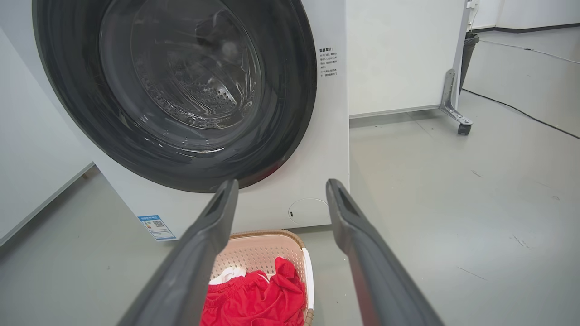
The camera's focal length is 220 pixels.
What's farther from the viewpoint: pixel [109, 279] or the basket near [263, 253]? Pixel [109, 279]
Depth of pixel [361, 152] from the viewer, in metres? 0.990m
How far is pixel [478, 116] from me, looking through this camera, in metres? 1.053m
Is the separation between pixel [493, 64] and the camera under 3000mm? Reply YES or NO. YES
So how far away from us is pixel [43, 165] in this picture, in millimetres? 1008mm
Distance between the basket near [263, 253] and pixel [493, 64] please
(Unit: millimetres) 1904mm
